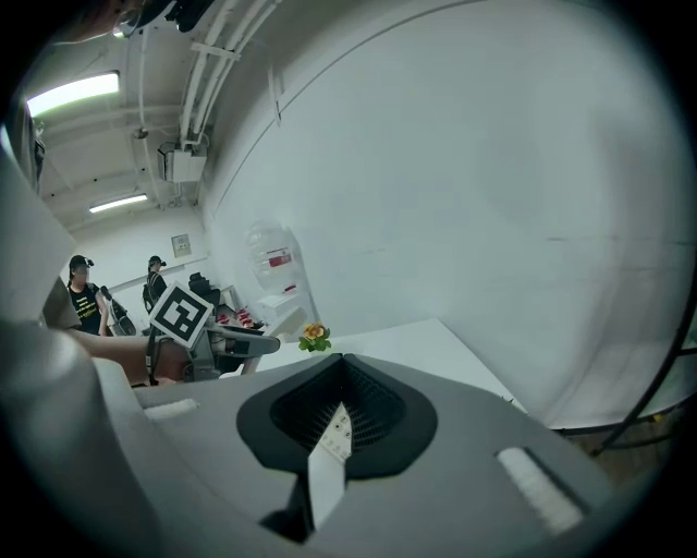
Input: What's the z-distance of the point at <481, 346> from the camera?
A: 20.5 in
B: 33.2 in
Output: A
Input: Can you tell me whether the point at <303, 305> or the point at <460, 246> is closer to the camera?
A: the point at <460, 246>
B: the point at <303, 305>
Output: A
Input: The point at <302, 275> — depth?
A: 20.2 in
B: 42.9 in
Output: B
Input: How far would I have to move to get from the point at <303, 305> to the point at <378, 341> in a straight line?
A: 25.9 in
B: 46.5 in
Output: A
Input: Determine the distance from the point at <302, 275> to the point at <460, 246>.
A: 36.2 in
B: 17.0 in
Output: A
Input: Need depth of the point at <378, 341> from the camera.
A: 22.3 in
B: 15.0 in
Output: A
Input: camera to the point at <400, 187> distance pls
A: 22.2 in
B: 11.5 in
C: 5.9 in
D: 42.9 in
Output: A
